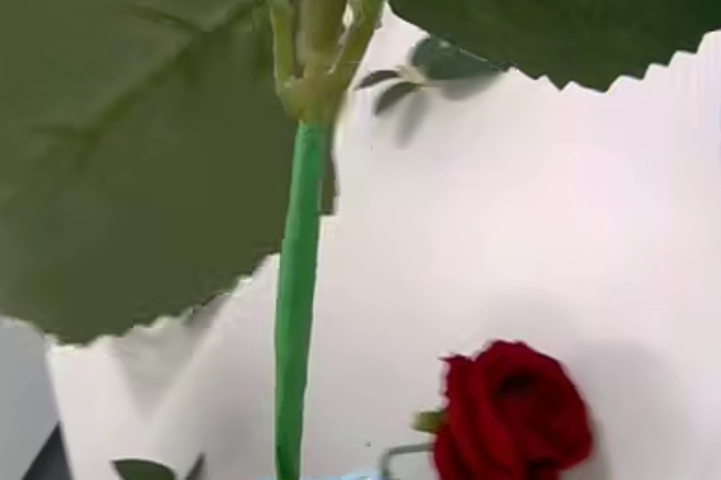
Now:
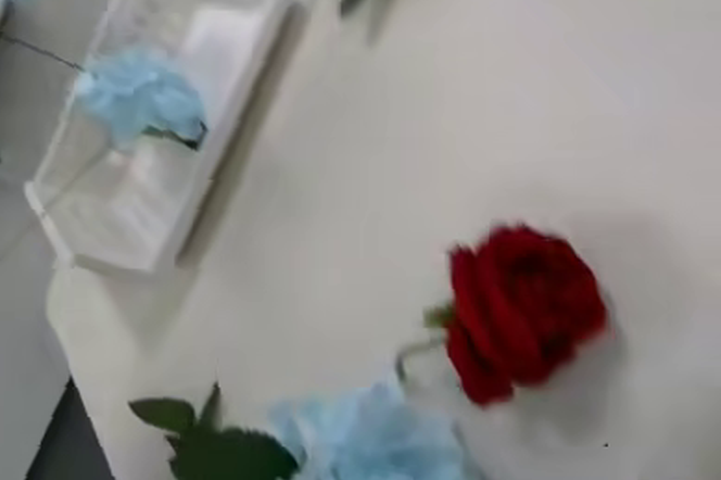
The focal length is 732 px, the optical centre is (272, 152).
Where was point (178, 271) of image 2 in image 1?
[186, 334]
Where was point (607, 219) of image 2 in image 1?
[606, 350]
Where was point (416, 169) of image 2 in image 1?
[428, 272]
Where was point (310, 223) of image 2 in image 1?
[318, 309]
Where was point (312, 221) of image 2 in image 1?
[320, 307]
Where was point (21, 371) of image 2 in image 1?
[8, 412]
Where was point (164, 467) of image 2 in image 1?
out of view
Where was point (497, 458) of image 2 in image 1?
out of view
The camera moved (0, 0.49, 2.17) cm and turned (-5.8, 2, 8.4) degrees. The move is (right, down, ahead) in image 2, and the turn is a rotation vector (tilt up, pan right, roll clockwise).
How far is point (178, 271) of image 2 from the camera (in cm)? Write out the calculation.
Match in image 1: (186, 334)
Lens distortion: small
Without the rotation = (186, 334) rotated by (5.8, -2, -8.4) degrees = (184, 270)
Parallax in x = 184 − 178 = 6 px, too small to triangulate
Estimated depth ≈ 77.5 cm
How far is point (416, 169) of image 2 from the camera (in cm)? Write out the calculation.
Match in image 1: (428, 272)
Lens distortion: small
Without the rotation = (428, 272) rotated by (5.8, -2, -8.4) degrees = (410, 175)
Parallax in x = 410 − 416 = -6 px, too small to triangulate
Estimated depth ≈ 53.2 cm
